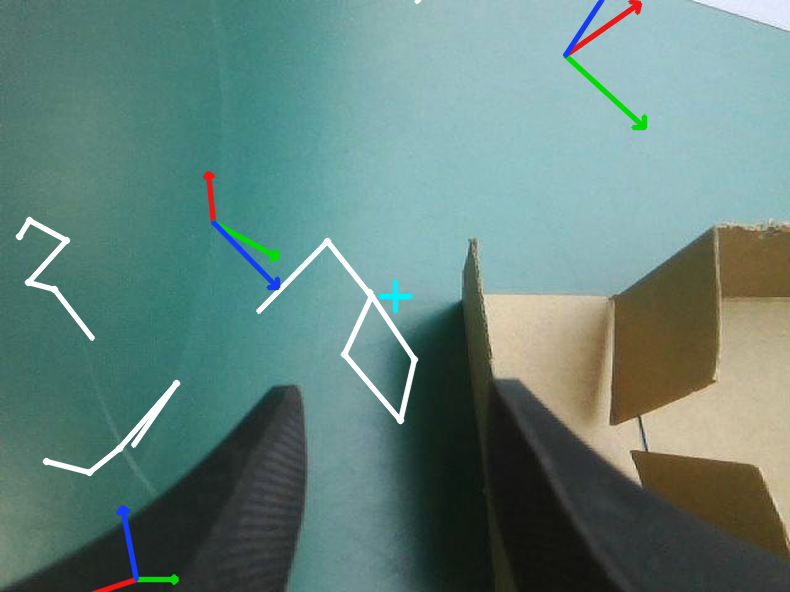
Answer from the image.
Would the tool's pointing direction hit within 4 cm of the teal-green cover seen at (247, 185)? no
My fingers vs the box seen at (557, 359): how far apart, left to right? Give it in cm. 10.3 cm to the right to line up with the box seen at (557, 359).
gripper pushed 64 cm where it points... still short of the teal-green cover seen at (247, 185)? no
